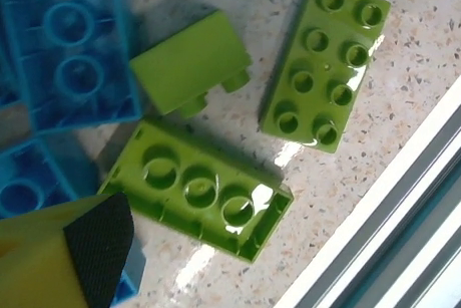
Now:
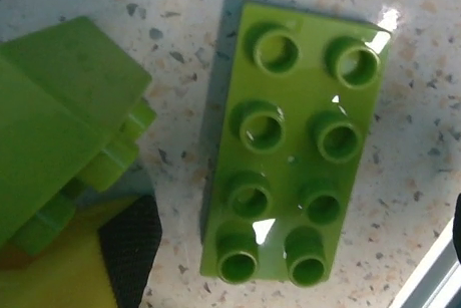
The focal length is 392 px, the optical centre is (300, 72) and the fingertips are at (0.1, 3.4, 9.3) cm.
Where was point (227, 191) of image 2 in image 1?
[291, 76]
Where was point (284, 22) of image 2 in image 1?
out of view
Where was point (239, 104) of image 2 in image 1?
[304, 28]
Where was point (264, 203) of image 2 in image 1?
[311, 85]
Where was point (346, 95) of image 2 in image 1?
[363, 32]
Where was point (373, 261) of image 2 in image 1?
[359, 157]
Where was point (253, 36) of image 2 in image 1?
out of view
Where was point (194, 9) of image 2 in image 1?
out of view
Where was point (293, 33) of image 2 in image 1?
out of view
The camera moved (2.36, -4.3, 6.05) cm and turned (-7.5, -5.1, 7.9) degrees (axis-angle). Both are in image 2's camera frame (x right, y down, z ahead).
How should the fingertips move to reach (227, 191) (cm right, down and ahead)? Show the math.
Match in image 1: (291, 76)
Lens distortion: small
With the camera's turn undone = (291, 76) rotated by (7.5, 5.1, -7.9) degrees = (323, 23)
Parallax in y = 23 - 191 = -168 px
Pixels from centre = 23 - 72 = -49 px
Depth = (focal length × move down - pixels from centre × move ahead) / parallax = (392 × (-4.3) - (-49) × 6.05) / (-168) = (-1685.6 - (-296.45)) / (-168) = -1389.15 / (-168) = 8.3 cm
Right of the camera = (x - centre x) × depth / focal length = (227 - 300) × 8.3 / 392 = -1.5 cm
Down from the camera = (y - centre y) × depth / focal length = (191 - 72) × 8.3 / 392 = 2.5 cm
Offset = (right, down, depth) - fingertips = (-1.5, 2.5, 8.3) - (0.1, 3.4, 9.3) = (-1.6, -0.9, -1.0) cm
Between the fingers? maybe
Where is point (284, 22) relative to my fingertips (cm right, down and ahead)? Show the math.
Match in image 1: out of view, so can't triangulate
Depth ≈ 7.8 cm
Right of the camera = (x - centre x) × depth / focal length = (284 - 300) × 7.8 / 392 = -0.3 cm
Down from the camera = (y - centre y) × depth / focal length = (22 - 72) × 7.8 / 392 = -1.0 cm
Offset = (right, down, depth) - fingertips = (-0.3, -1.0, 7.8) - (0.1, 3.4, 9.3) = (-0.4, -4.4, -1.5) cm
Between the fingers? no
